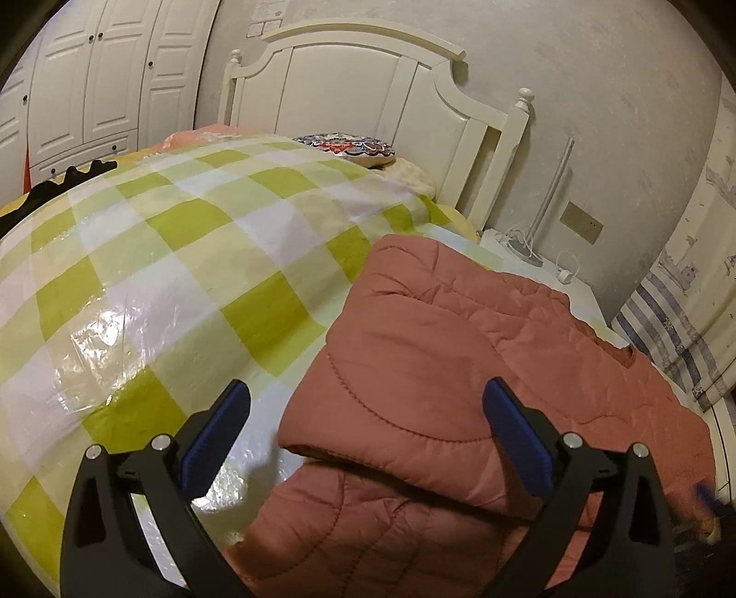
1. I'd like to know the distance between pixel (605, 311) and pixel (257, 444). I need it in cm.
It comes to 132.1 centimeters.
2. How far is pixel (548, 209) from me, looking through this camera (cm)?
Depth: 86.5 centimeters.
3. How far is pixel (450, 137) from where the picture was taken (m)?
I'd say 0.878 meters.
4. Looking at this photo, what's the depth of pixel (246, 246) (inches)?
Roughly 7.5 inches.
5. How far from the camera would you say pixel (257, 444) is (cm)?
12.7 centimeters from the camera.
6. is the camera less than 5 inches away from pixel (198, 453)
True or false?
True.
